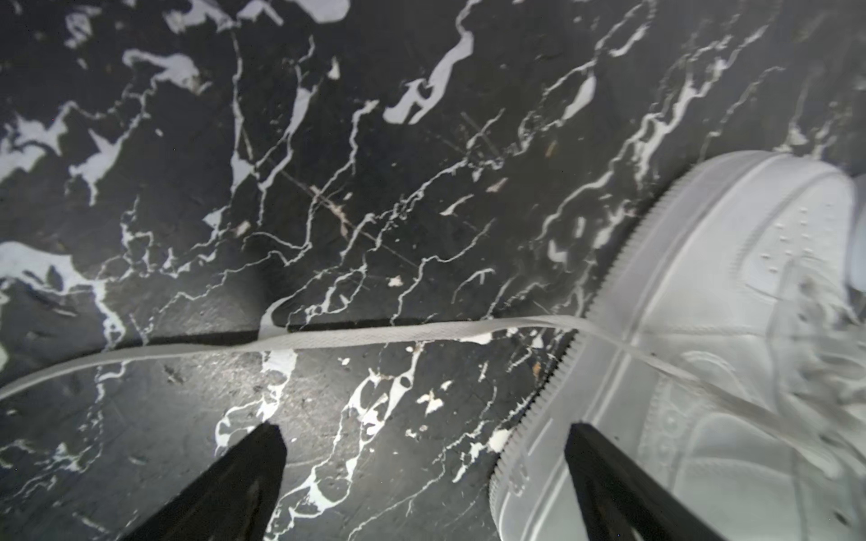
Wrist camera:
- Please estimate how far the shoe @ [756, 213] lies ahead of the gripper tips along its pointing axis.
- It's 84 millimeters.
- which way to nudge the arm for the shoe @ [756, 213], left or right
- Should be right.
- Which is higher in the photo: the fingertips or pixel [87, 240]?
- Pixel [87, 240] is higher in the photo.
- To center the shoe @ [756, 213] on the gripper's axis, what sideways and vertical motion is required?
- Move 168 millimeters to the right and 41 millimeters up.
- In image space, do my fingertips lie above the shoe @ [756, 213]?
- No.
